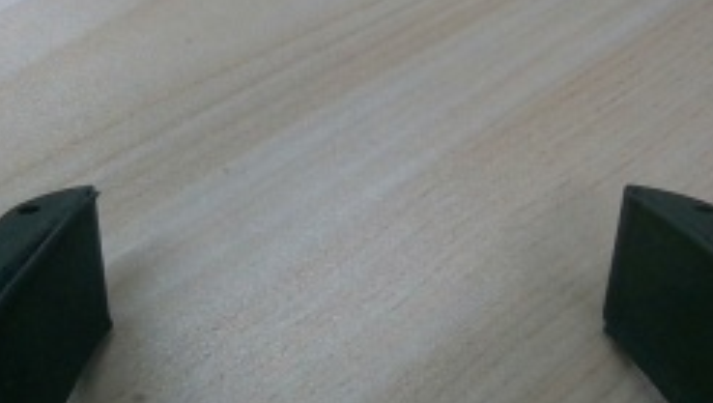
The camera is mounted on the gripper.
The camera is separated from the surface at [178, 227] by 11 cm.
Measured from the camera, the surface at [517, 239] is 11 cm away.
The depth of the surface at [392, 389] is 10 cm.
From the surface at [250, 82] to the surface at [392, 389] it is 6 cm.
The estimated distance from the surface at [186, 178] to the surface at [178, 227] is 1 cm.
The distance between the lens and the surface at [250, 82] is 12 cm.
Seen from the camera, the surface at [123, 27] lies at a depth of 13 cm.
